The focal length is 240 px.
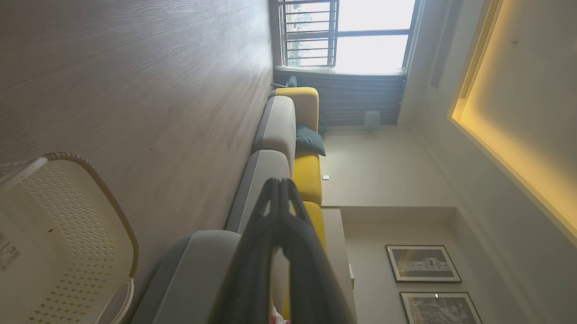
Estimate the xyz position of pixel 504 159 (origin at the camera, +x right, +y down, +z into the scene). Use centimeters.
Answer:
(233.2, -2.8, 252.1)

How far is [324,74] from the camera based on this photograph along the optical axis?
366.5cm

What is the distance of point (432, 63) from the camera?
3468mm

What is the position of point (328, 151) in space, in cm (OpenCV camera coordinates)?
(58.2, -16.2, 351.7)

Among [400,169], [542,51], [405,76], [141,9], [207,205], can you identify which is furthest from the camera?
[405,76]

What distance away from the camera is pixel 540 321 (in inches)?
70.48

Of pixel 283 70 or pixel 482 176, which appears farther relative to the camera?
pixel 283 70

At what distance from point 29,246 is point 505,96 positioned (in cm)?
370.5

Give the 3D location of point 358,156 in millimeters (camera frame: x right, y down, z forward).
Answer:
(990, -73, 3389)

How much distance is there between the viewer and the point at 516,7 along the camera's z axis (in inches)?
94.08

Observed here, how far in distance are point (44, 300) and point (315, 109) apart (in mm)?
2930

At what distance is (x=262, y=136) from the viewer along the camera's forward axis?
2.125 metres

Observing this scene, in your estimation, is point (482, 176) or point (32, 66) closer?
point (32, 66)

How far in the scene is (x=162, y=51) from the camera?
2.683 feet

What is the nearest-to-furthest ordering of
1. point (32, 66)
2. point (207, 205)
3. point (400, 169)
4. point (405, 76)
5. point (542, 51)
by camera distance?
point (32, 66) → point (207, 205) → point (542, 51) → point (400, 169) → point (405, 76)

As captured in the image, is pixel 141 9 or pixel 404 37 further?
pixel 404 37

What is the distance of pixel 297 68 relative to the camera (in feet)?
11.983

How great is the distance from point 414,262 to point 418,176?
1096 millimetres

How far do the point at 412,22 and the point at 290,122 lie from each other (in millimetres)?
2531

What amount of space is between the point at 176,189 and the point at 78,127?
448 millimetres

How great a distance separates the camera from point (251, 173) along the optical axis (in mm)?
1732

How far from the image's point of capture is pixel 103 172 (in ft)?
1.877

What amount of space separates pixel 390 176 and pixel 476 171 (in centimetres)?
92.1
